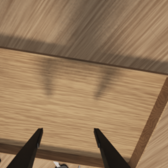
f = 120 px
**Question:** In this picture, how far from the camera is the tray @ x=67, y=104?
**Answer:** 19.4cm

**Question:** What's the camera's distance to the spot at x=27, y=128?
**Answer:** 20.2cm

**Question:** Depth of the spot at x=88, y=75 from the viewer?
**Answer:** 18.2cm

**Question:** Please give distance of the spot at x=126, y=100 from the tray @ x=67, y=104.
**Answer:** 9.1cm

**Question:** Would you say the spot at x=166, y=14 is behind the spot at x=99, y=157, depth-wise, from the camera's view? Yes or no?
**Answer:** no

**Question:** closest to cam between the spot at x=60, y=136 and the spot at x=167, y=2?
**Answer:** the spot at x=167, y=2

